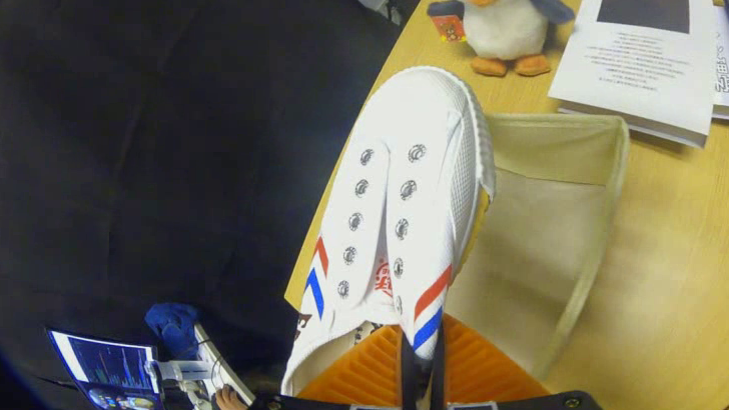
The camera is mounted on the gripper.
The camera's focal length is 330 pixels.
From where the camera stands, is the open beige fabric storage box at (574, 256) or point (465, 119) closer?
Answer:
Point (465, 119)
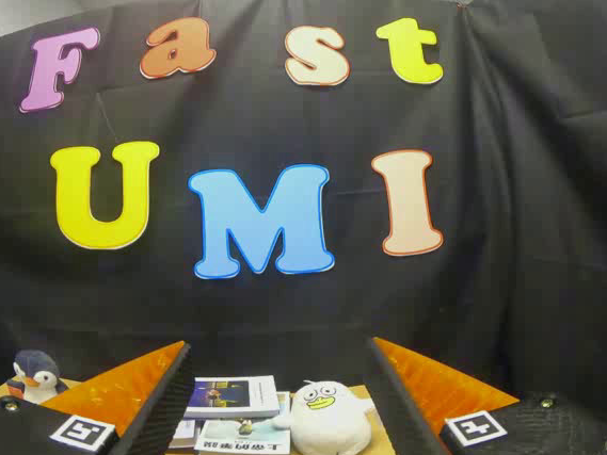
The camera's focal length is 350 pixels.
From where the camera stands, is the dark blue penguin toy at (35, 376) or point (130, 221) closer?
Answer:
The dark blue penguin toy at (35, 376)
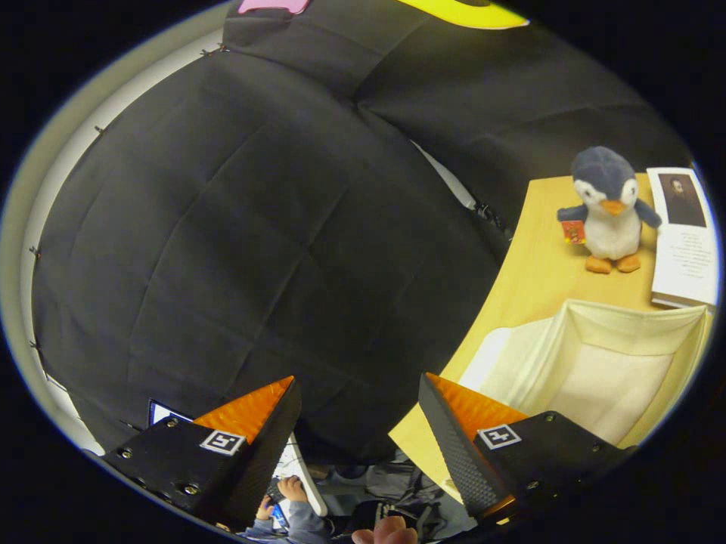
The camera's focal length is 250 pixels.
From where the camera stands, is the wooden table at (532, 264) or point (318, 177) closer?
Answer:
The wooden table at (532, 264)
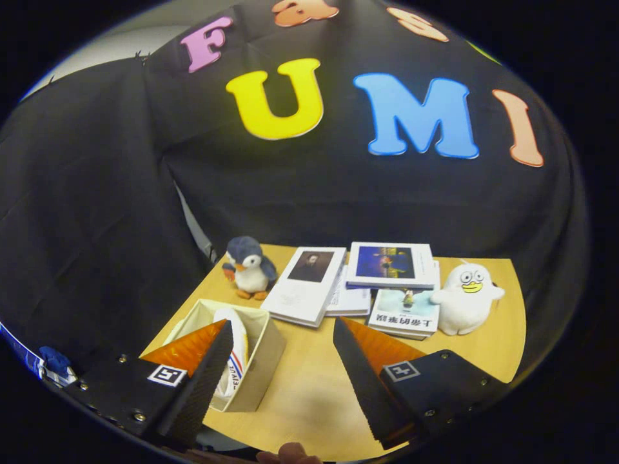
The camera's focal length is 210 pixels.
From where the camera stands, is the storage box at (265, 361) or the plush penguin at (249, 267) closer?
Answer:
The storage box
